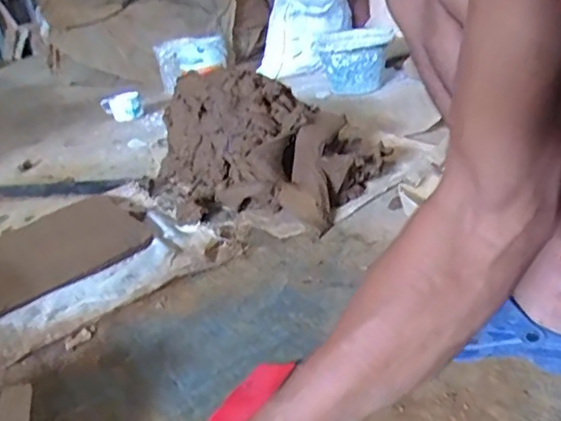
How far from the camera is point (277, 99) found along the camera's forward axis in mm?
1037

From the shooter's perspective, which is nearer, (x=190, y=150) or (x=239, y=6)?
(x=190, y=150)

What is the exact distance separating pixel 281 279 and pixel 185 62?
1.277 meters

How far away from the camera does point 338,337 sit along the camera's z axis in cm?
35.7

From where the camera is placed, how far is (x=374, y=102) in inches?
56.64

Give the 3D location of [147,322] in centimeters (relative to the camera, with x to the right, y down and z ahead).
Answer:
(-18.6, 15.7, 74.1)

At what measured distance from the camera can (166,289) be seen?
800 mm

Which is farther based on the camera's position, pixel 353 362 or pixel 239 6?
pixel 239 6

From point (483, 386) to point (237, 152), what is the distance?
594mm

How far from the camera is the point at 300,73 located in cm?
187.5

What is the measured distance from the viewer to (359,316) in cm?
35.9

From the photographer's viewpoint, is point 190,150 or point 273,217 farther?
point 190,150

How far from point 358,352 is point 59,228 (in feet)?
2.700

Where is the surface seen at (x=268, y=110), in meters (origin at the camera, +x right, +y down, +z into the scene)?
(-0.024, -0.195, 1.027)

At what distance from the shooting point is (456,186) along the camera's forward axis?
373 mm

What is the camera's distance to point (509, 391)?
550 mm

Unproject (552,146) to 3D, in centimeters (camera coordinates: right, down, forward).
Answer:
(17.1, -4.0, 32.5)

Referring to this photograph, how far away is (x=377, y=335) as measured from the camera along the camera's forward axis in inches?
13.75

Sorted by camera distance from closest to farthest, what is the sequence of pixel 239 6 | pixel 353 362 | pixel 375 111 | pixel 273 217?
pixel 353 362
pixel 273 217
pixel 375 111
pixel 239 6

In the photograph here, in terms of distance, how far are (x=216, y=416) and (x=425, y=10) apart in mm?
473

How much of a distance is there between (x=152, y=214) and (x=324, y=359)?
2.271 ft

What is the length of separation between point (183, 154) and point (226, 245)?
1.092 feet

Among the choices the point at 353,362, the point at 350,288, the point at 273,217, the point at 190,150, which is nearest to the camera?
the point at 353,362
